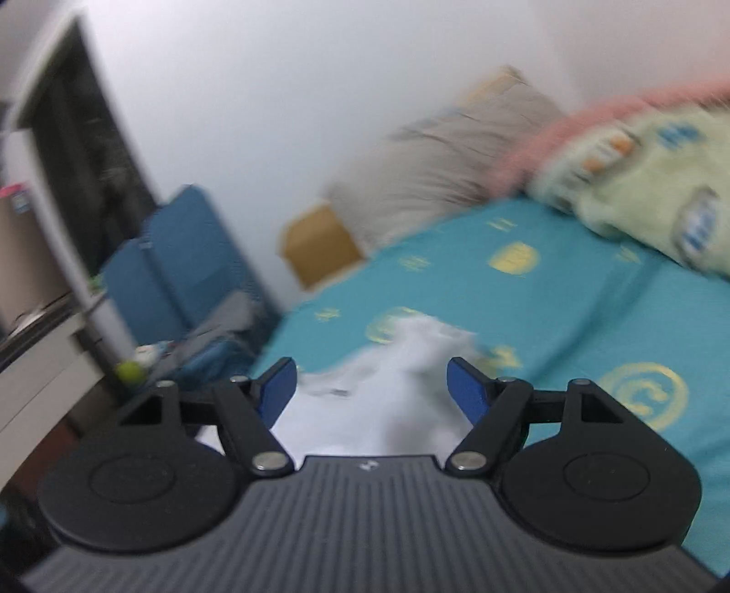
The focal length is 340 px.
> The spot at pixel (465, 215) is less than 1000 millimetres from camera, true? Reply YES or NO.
YES
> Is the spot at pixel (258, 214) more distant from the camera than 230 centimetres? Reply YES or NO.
NO
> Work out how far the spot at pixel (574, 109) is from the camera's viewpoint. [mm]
About 846 millimetres.
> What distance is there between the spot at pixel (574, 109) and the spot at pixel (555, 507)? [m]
Roughly 1.185 metres.
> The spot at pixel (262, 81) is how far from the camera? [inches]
The spot at pixel (262, 81) sits about 36.8 inches away.
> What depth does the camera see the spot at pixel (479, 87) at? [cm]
It's roughly 82.7 centimetres from the lens.
